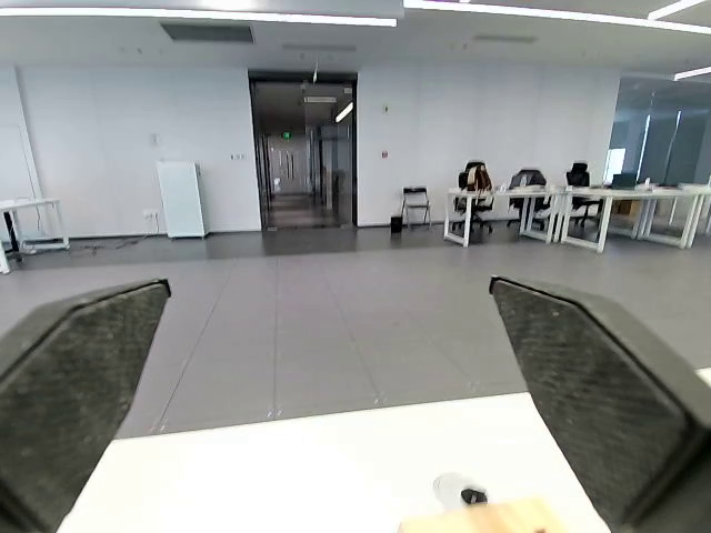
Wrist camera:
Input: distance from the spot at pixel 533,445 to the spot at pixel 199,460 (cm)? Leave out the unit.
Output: 40.4
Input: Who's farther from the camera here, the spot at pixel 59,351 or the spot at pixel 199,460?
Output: spot at pixel 199,460
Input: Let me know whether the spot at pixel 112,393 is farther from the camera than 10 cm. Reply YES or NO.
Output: NO
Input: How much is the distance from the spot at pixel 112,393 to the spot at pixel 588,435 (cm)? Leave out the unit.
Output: 9.6
